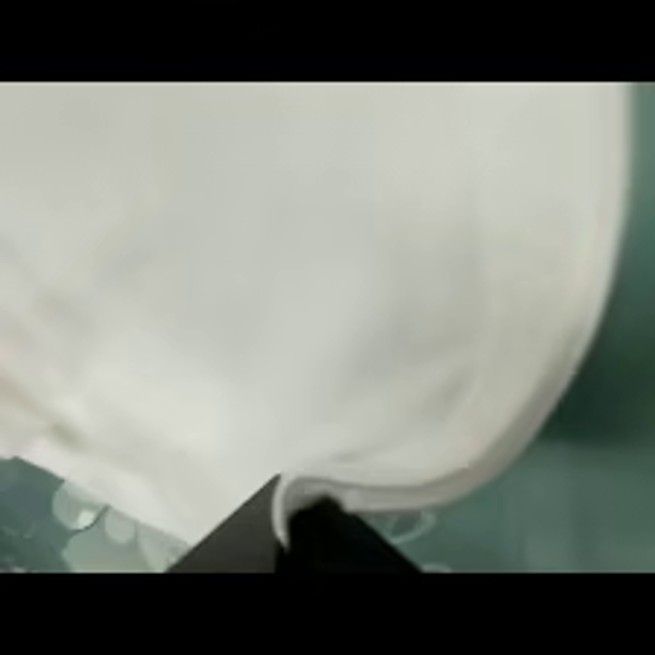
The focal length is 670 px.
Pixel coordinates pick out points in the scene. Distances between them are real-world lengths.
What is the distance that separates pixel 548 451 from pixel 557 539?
0.090ft

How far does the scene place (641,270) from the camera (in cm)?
11.9

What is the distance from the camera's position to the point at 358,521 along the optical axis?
0.159 meters

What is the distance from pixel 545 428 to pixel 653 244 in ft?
0.163

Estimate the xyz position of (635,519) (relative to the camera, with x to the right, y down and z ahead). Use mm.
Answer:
(78, 34, 149)

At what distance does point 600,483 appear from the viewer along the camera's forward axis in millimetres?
150

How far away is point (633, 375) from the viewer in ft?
0.430

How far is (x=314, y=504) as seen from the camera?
0.556 ft

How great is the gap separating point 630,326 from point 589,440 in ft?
0.099

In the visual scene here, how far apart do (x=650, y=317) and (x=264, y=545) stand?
0.291 feet

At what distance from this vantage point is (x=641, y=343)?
0.415ft

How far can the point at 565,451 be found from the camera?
0.150 metres

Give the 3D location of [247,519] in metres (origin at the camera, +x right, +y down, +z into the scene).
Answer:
(-0.009, 0.037, 0.159)

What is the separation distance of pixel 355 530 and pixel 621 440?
60 millimetres

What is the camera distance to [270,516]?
0.532 feet

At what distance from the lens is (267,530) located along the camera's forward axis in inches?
6.03

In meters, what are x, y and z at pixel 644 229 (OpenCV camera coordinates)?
(0.062, -0.023, 0.115)

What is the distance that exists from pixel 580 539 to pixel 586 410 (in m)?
0.039
